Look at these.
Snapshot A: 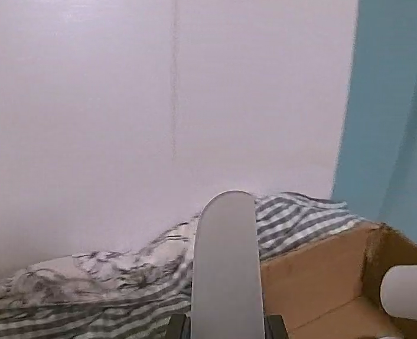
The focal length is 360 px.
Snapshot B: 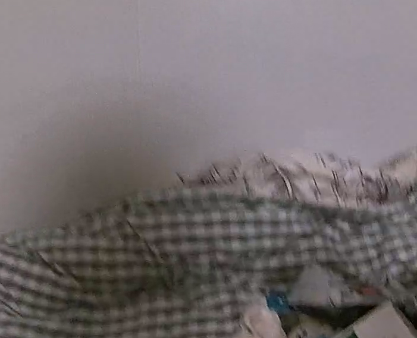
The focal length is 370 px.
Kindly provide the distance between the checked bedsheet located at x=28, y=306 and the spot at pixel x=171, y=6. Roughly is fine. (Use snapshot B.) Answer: approx. 30cm
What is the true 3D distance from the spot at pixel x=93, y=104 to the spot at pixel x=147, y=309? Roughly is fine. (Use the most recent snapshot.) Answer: approx. 20cm
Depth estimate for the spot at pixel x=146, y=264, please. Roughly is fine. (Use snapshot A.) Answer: approx. 43cm
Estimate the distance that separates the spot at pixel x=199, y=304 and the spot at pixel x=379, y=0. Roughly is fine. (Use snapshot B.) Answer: approx. 37cm
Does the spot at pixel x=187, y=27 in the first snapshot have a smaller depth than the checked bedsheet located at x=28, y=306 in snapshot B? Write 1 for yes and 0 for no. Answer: 0
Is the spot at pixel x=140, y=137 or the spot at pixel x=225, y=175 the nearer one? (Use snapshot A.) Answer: the spot at pixel x=140, y=137
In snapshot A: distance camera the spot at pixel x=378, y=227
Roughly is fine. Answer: approx. 39cm
